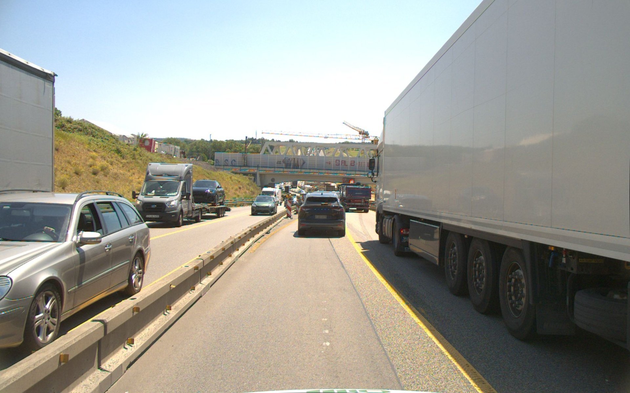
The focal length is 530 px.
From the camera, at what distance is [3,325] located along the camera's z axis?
16.2ft

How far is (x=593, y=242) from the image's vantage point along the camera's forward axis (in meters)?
4.22

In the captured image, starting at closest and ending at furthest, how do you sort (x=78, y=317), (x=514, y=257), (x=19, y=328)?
(x=19, y=328) < (x=78, y=317) < (x=514, y=257)

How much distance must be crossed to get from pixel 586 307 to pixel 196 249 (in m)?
11.3

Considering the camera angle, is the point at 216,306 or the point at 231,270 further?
the point at 231,270

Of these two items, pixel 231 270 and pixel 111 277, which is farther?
pixel 231 270

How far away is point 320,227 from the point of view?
19.0m

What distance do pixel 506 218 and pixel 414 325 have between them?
1.60 metres

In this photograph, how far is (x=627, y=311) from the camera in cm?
406

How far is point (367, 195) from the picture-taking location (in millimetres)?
52375

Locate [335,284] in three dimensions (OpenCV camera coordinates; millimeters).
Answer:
(258, 1506, 9164)

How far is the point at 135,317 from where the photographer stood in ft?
16.2

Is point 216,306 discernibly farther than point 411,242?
No

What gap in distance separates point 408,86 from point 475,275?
5955 millimetres

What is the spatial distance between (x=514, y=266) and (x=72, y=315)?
16.1 feet

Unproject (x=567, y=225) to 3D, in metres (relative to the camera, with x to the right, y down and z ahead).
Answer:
(2.15, 0.27, 4.59)

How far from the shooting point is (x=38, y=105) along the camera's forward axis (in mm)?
11482

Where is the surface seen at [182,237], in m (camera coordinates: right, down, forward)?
(-4.76, 1.48, 18.36)

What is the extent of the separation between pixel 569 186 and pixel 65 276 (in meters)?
4.92

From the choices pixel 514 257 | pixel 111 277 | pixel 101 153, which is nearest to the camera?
pixel 514 257

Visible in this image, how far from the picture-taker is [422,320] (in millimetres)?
6600

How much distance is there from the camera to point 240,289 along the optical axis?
8547 millimetres

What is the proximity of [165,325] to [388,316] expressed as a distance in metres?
2.74
